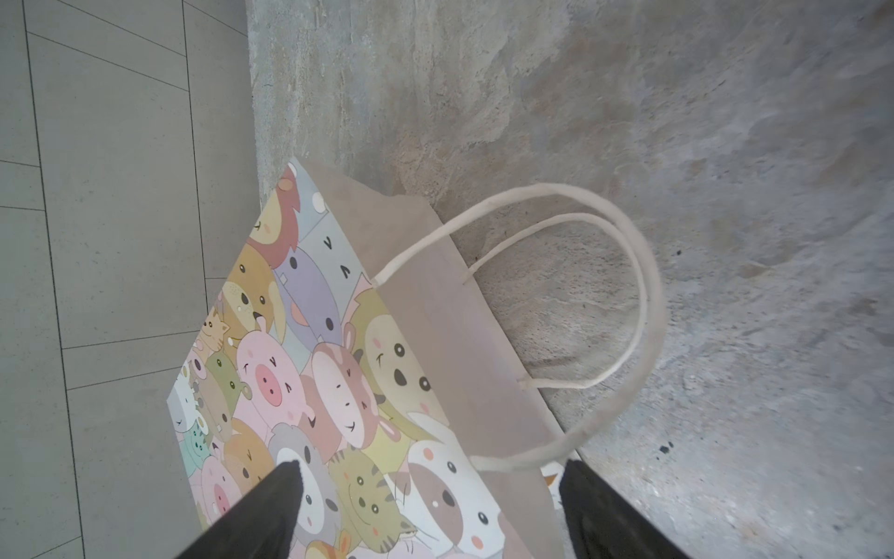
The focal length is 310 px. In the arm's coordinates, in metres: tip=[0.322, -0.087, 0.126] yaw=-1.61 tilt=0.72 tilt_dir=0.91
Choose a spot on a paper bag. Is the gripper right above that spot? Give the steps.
Paper bag: pixel (339, 387)
Going straight down, the gripper lands at: (542, 371)
Offset right in the picture ~ -0.075 m
Offset up in the picture ~ 0.004 m
Picture right, in the arm's axes = (cos(yaw), sin(yaw)) = (cos(-1.61), sin(-1.61)) = (-0.039, -0.999)
Picture up, in the arm's axes = (-sin(yaw), cos(yaw)) = (0.999, -0.039)
Move = offset right * picture right + offset up * picture up = -0.075 * (-0.039, -0.999) + 0.004 * (0.999, -0.039) = (0.007, 0.075) m
Target = tip + move = (0.322, -0.087) + (0.007, 0.075) = (0.329, -0.012) m
Length of the move = sqrt(0.007**2 + 0.075**2) = 0.075 m
Lined up (within 0.02 m)? 0.075 >= 0.02, so no
